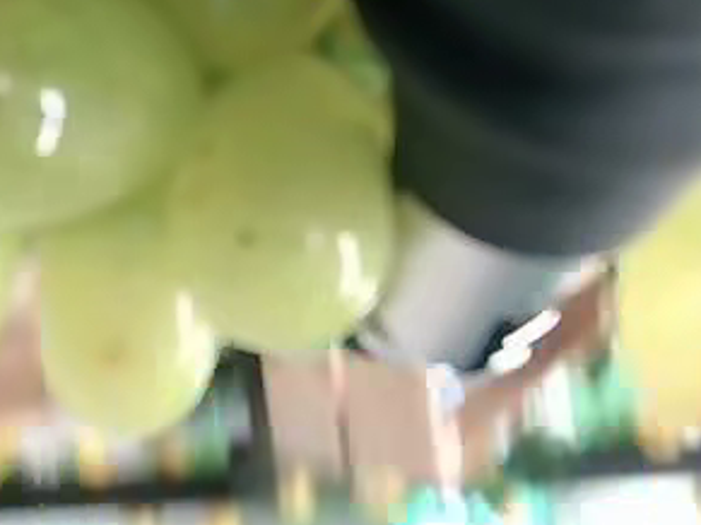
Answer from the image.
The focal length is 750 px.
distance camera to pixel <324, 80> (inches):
3.2
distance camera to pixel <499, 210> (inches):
2.9
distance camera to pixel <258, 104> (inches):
3.1
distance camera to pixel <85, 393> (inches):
3.8
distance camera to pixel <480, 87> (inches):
2.4
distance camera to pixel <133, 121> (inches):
2.8
